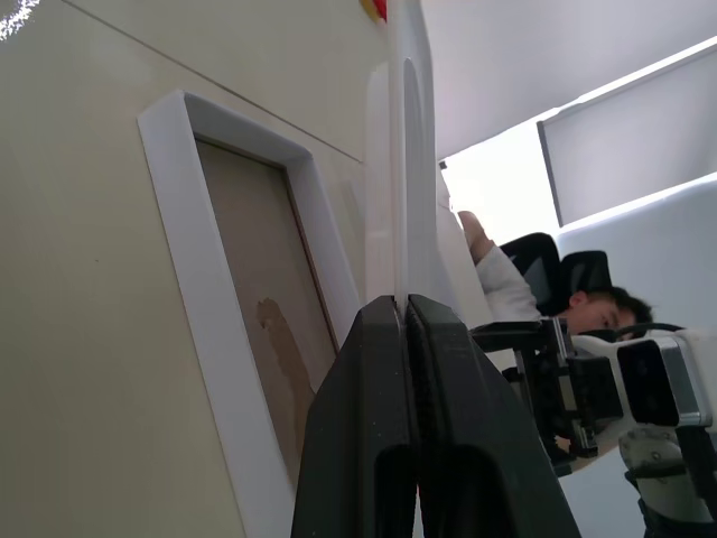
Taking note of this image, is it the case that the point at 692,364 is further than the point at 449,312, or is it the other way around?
the point at 692,364

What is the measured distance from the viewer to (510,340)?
0.886 feet

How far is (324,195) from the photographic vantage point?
266mm

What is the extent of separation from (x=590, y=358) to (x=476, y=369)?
22.1 cm

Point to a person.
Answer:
(505, 286)

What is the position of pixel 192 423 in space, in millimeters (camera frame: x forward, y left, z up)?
(156, 59, -54)

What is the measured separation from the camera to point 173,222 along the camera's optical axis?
0.175 metres

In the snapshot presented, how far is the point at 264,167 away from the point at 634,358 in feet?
0.762

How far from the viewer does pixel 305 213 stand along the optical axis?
10.55 inches

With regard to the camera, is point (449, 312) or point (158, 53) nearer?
point (449, 312)

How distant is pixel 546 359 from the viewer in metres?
0.262

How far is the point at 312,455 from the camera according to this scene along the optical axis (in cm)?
6.1

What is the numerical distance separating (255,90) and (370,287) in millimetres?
213

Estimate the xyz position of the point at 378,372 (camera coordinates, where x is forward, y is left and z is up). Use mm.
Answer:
(68, -3, -15)

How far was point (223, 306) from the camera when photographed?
16.5cm

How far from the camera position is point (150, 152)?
0.589 feet

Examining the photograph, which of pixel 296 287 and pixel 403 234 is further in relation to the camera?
pixel 296 287

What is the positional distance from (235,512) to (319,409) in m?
0.120
